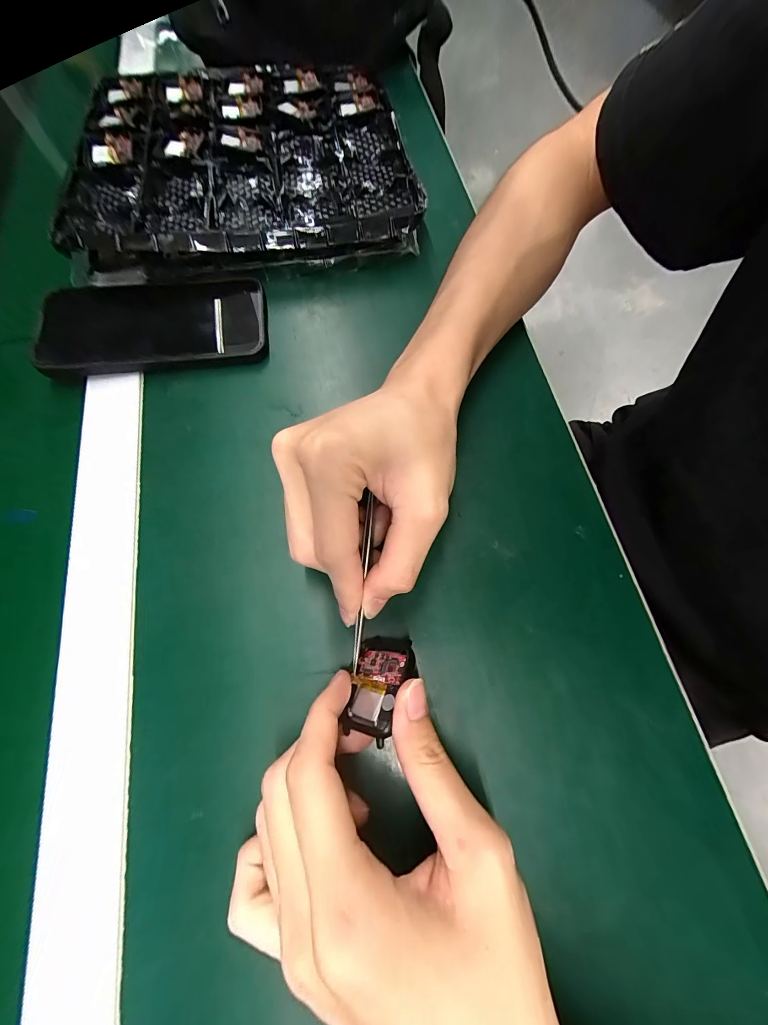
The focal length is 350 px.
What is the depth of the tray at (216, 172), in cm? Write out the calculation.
Opposite edges: (50, 228), (427, 196)
Real size: about 34.1 cm
Size in pixels = sqrt((427 - 50)^2 + (228 - 196)^2) = 378 px
Distance from the camera = focal length * real size / size in pixels = 350 * 34.1 / 378 = 31.6 cm
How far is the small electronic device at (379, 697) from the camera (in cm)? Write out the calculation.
Opposite edges: (406, 636), (371, 738)
Real size: about 5.6 cm
Size in pixels = sqrt((406 - 371)^2 + (738 - 636)^2) = 108 px
Distance from the camera = focal length * real size / size in pixels = 350 * 5.6 / 108 = 18.1 cm
